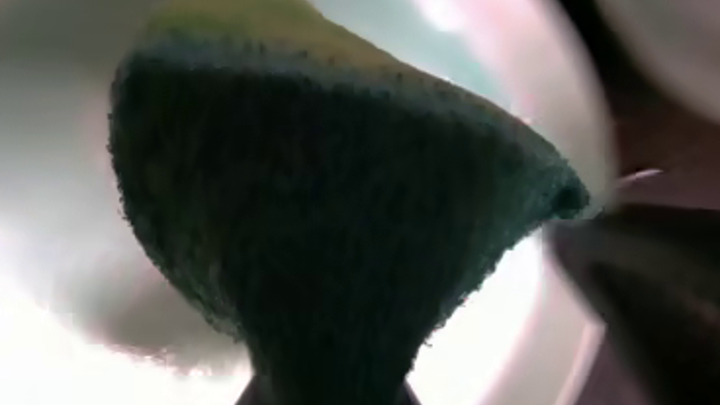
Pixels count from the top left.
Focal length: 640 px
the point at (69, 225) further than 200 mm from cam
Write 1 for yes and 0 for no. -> 0
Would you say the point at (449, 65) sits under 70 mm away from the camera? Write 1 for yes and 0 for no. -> 0
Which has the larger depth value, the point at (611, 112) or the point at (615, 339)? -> The point at (611, 112)
